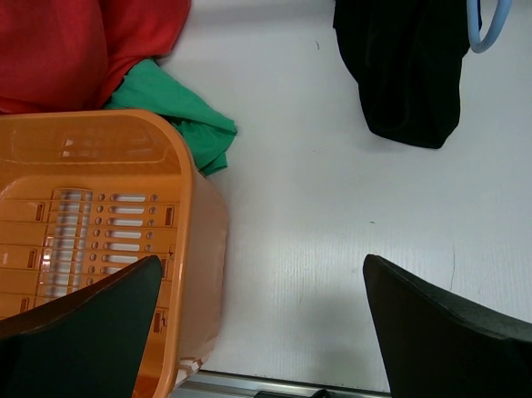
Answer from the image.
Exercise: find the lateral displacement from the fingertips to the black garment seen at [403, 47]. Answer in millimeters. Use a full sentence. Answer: The TCP must translate sideways to align with the black garment seen at [403, 47], by 104 mm to the right.
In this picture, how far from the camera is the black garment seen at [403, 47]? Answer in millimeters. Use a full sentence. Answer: In this image, the depth of the black garment seen at [403, 47] is roughly 259 mm.
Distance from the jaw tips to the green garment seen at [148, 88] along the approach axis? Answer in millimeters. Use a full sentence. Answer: The green garment seen at [148, 88] lies ahead of the gripper tips, along the gripper axis, by 338 mm.
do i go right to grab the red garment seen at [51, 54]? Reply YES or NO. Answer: NO.
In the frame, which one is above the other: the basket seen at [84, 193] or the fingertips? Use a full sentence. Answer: The basket seen at [84, 193] appears above the fingertips in the frame.
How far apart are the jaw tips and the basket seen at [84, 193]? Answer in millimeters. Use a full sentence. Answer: Measured at the fingertips, my distance to the basket is 405 mm.
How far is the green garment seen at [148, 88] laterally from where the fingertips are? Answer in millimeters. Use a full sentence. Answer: I need to move sideways to line up with the green garment seen at [148, 88], and the move is 146 mm to the left.
